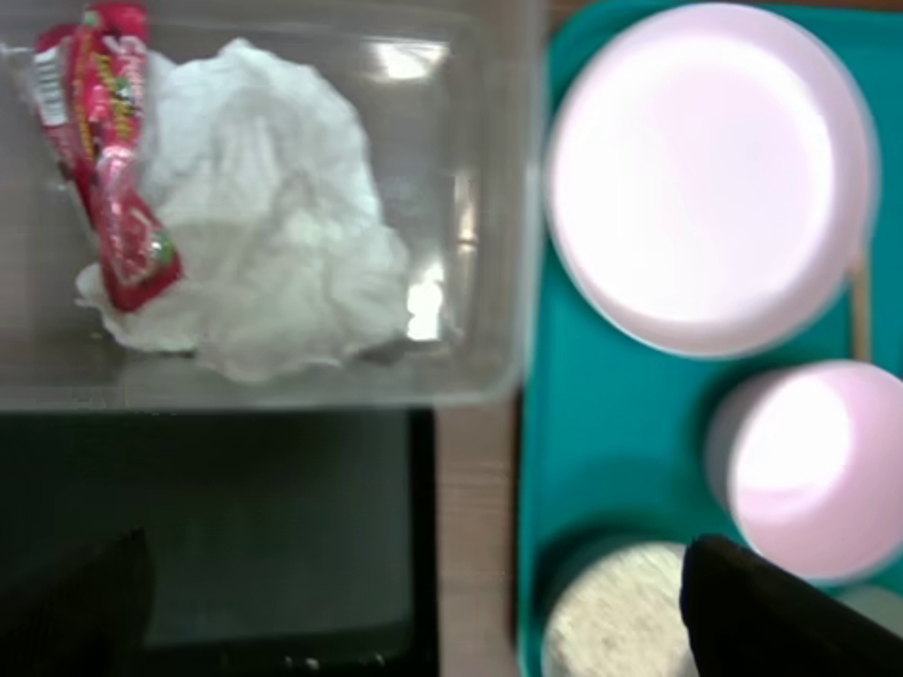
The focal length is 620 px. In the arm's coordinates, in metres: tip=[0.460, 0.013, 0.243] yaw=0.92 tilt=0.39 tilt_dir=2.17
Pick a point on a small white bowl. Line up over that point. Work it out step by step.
Small white bowl: pixel (712, 158)
Where the gripper would land: (368, 382)
Error right in the picture ~ 0.195 m
Error up in the picture ~ 0.113 m
Picture right, in the arm's axes = (cos(yaw), sin(yaw)) = (cos(0.92), sin(0.92)) = (0.606, 0.796)
Picture up, in the arm's axes = (-sin(yaw), cos(yaw)) = (-0.796, 0.606)
Move = error right * picture right + error up * picture up = 0.195 * (0.606, 0.796) + 0.113 * (-0.796, 0.606) = (0.028, 0.224) m
Goal = tip + move = (0.460, 0.013) + (0.028, 0.224) = (0.488, 0.237) m
Length of the move = sqrt(0.028**2 + 0.224**2) = 0.226 m
Lined up before moving (within 0.02 m)? 0.226 >= 0.02, so no
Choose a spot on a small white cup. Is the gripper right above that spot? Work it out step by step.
Small white cup: pixel (822, 440)
Where the gripper would land: (368, 382)
Error right in the picture ~ 0.275 m
Error up in the picture ~ -0.049 m
Picture right, in the arm's axes = (cos(yaw), sin(yaw)) = (cos(0.92), sin(0.92)) = (0.606, 0.796)
Picture up, in the arm's axes = (-sin(yaw), cos(yaw)) = (-0.796, 0.606)
Move = error right * picture right + error up * picture up = 0.275 * (0.606, 0.796) + (-0.049) * (-0.796, 0.606) = (0.206, 0.189) m
Goal = tip + move = (0.460, 0.013) + (0.206, 0.189) = (0.666, 0.202) m
Length of the move = sqrt(0.206**2 + 0.189**2) = 0.280 m
Lined up (within 0.02 m)? 0.280 >= 0.02, so no
